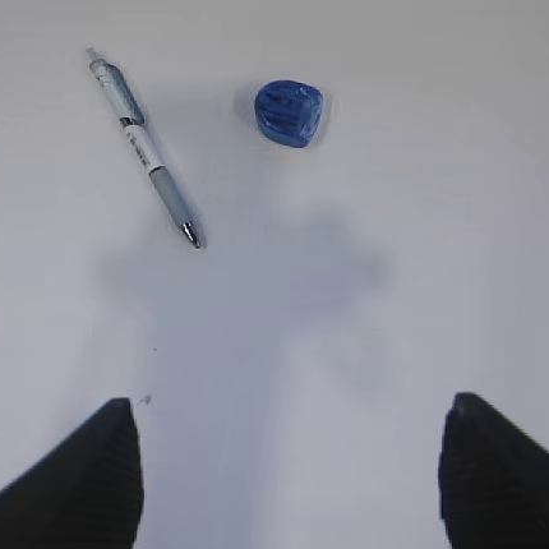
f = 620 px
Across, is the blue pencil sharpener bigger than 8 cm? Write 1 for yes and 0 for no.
0
